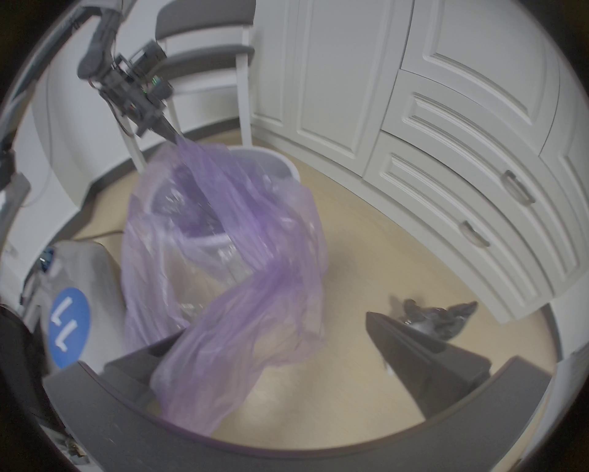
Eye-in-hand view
| the surface at 284,358 depth (from camera) | 0.27m |
| distance from the surface at 431,190 to the surface at 301,124 | 0.55m |
| real distance the surface at 365,367 to the surface at 379,183 | 0.53m |
| farther item, the surface at 359,167 vs the surface at 351,312 | the surface at 359,167 |
| the surface at 301,124 range from camera | 0.59m |
| more distant of the surface at 365,367 / the surface at 379,183 | the surface at 379,183 |
| the surface at 431,190 depth value | 0.36m |
| true distance the surface at 351,312 to the surface at 284,358 | 0.18m |
